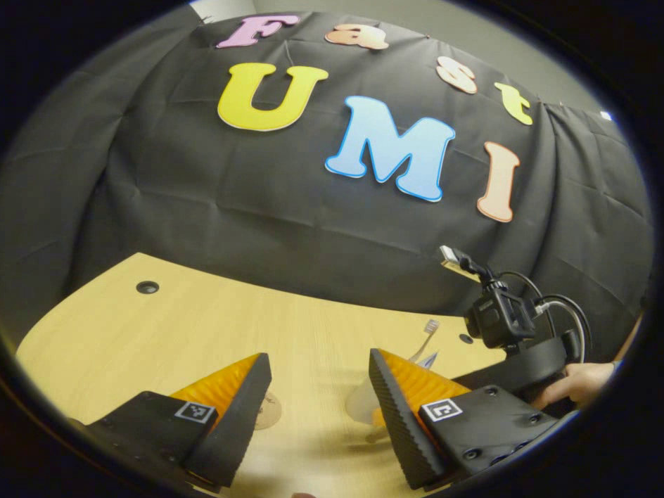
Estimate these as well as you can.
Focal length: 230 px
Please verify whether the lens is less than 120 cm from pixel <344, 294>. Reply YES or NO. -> YES.
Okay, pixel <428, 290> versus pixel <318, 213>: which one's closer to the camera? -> Pixel <318, 213>.
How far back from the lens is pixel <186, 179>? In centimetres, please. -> Approx. 63.9 cm.
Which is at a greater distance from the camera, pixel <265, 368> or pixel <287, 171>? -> Pixel <287, 171>.
